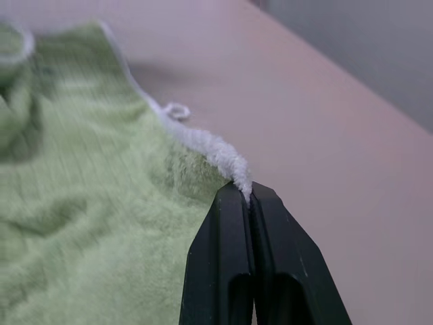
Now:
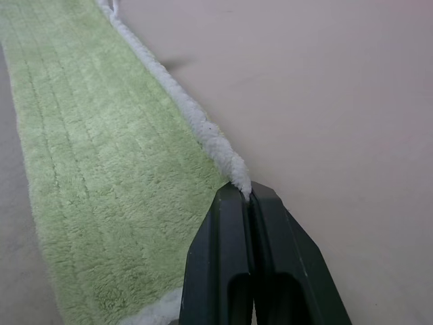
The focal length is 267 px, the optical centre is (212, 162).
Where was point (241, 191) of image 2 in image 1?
on the gripper
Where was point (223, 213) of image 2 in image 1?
on the gripper
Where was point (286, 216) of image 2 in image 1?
on the gripper
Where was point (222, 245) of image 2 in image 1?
on the gripper
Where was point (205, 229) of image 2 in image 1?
on the gripper
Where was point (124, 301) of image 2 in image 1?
out of view
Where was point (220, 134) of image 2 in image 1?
moved
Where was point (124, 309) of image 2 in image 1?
out of view
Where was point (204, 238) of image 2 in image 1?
on the gripper
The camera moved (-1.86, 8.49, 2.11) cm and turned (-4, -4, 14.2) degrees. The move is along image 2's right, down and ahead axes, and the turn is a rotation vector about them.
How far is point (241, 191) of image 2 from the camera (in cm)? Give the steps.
Match in image 1: it moves with the camera, so can't triangulate
Depth by eye ≈ 8.1 cm
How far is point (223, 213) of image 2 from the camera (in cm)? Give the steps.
Match in image 1: it moves with the camera, so can't triangulate
Depth by eye ≈ 6.9 cm
